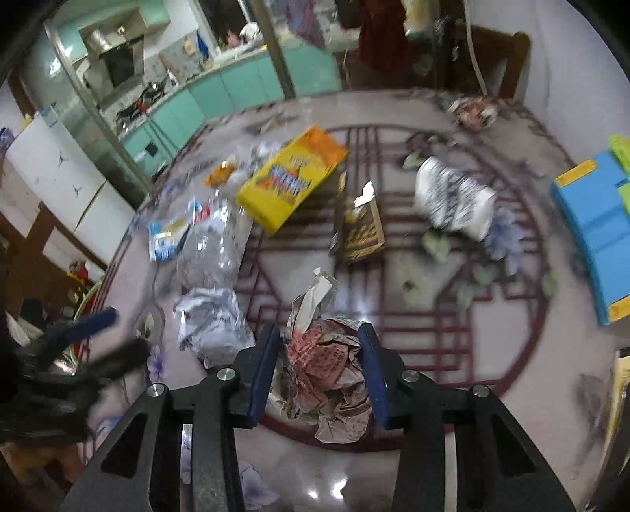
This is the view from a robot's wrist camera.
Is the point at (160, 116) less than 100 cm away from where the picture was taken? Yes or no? No.
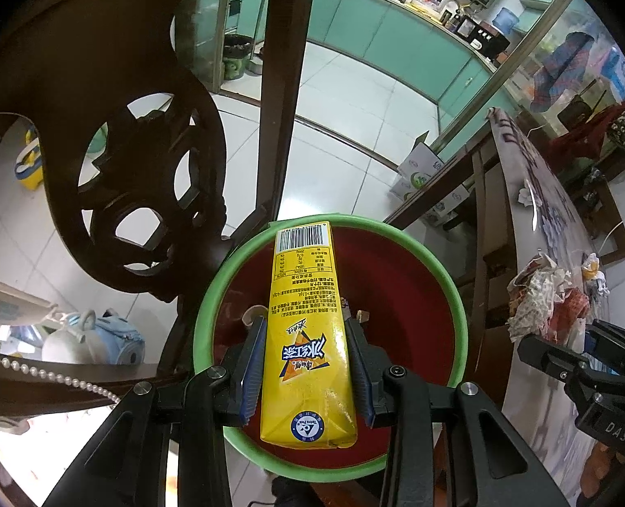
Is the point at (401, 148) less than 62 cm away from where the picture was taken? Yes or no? No.
